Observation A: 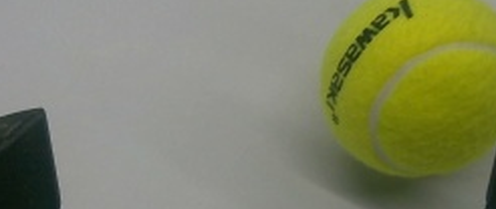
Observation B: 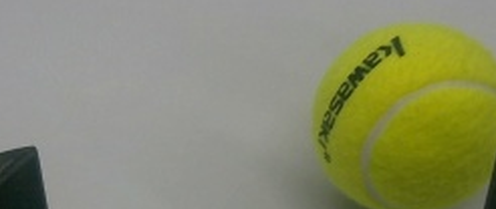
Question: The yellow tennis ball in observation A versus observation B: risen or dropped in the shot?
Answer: risen

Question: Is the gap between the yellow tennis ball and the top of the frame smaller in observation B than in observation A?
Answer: no

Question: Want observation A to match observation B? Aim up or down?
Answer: up

